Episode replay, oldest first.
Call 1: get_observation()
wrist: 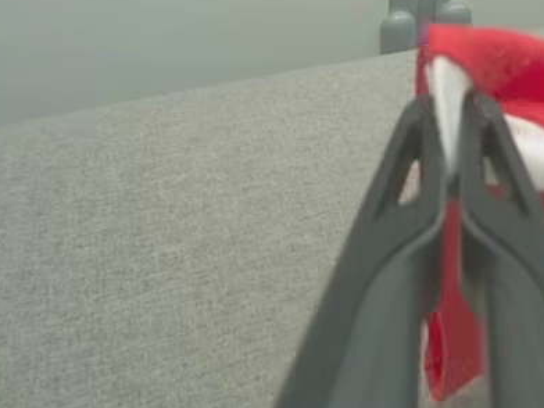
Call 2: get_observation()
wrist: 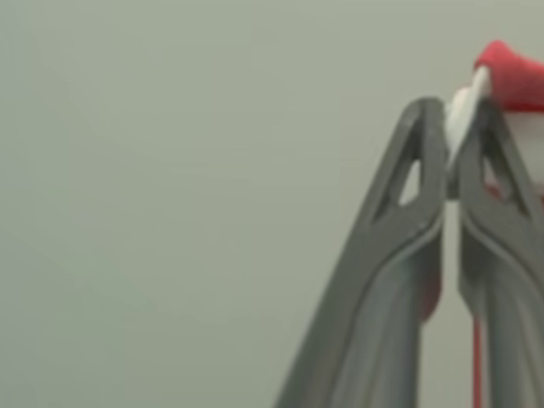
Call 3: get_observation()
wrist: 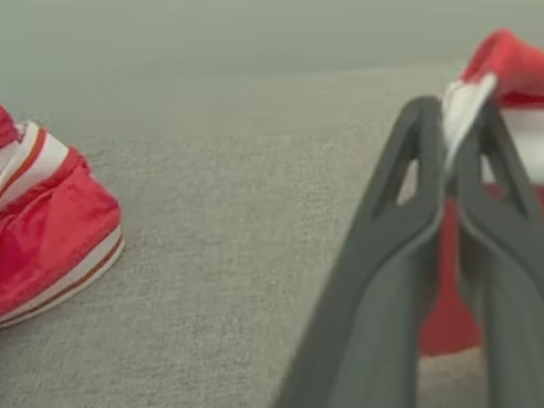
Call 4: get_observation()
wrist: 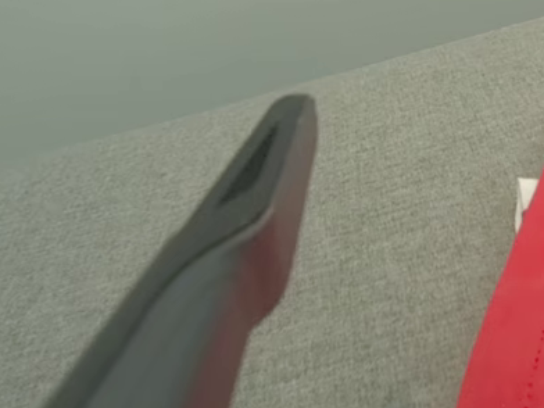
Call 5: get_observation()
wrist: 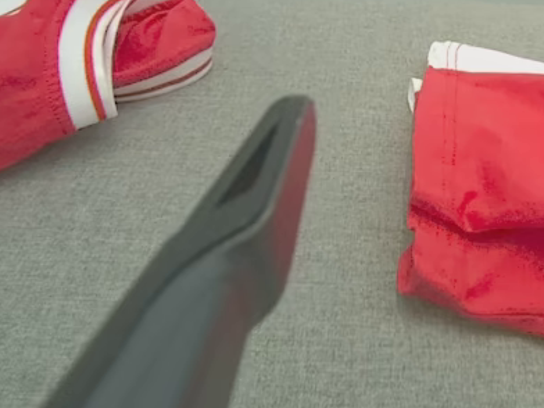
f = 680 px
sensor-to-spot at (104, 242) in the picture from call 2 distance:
21.0 in
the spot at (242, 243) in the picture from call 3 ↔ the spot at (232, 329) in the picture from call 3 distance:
1.7 in
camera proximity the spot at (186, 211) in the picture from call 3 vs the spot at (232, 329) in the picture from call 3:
the spot at (232, 329) in the picture from call 3
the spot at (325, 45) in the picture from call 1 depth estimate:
27.7 in
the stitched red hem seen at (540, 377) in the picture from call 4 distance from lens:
5.8 in
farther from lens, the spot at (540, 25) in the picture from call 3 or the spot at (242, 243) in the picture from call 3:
the spot at (540, 25) in the picture from call 3
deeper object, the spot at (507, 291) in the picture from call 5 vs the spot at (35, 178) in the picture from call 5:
the spot at (35, 178) in the picture from call 5
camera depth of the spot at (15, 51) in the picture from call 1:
25.7 in
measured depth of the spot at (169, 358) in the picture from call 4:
2.8 in
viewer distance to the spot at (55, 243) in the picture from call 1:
12.0 in
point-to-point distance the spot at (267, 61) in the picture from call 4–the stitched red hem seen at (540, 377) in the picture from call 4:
18.4 in
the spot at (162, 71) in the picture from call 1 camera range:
27.1 in
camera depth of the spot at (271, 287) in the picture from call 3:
11.1 in
